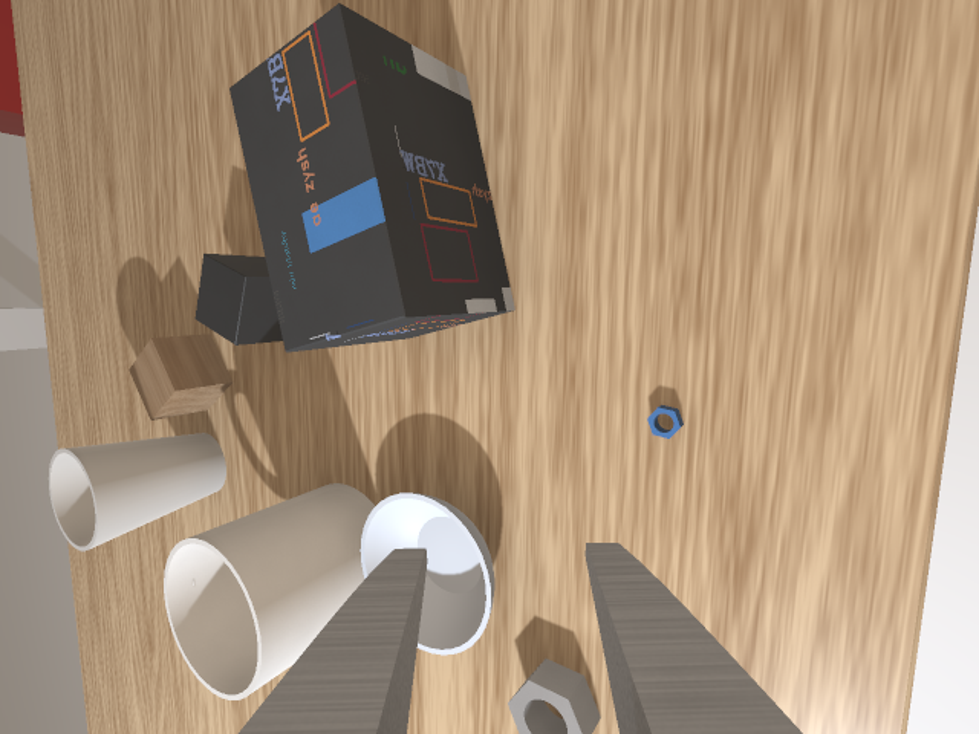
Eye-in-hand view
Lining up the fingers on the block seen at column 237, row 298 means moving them 16 cm left and 1 cm up.
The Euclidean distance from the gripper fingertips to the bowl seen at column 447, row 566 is 22 cm.
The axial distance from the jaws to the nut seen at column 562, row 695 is 11 cm.
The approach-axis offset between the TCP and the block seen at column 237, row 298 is 23 cm.
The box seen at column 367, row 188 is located 15 cm from the end effector's fingertips.
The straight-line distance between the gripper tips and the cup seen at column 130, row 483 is 36 cm.
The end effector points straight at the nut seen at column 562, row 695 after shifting 3 cm right and 17 cm down.
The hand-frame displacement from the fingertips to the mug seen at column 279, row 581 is 11 cm left, 12 cm down and 13 cm forward.
